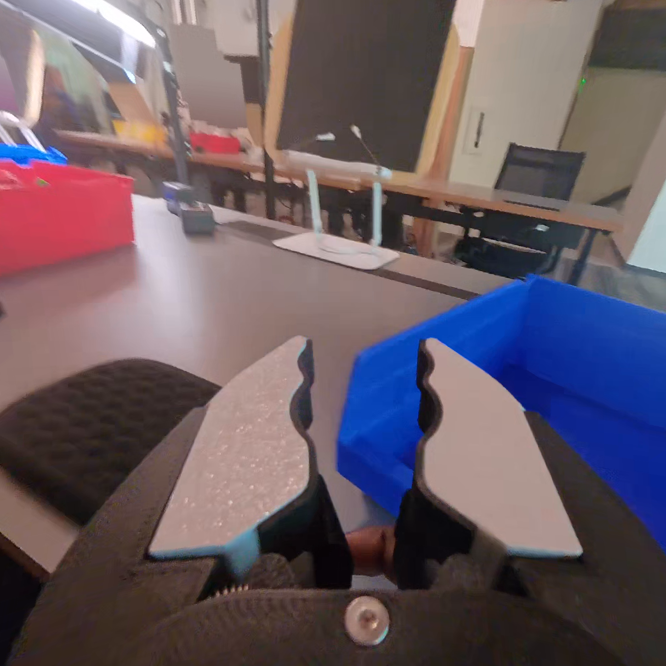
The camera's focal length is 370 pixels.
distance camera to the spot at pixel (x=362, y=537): 187 mm
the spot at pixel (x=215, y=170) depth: 2602 mm
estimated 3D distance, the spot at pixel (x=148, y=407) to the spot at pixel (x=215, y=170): 2634 mm
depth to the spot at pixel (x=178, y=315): 464 mm
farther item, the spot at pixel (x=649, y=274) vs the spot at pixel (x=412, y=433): the spot at pixel (x=649, y=274)
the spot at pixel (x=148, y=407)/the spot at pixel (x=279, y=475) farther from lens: the spot at pixel (x=148, y=407)
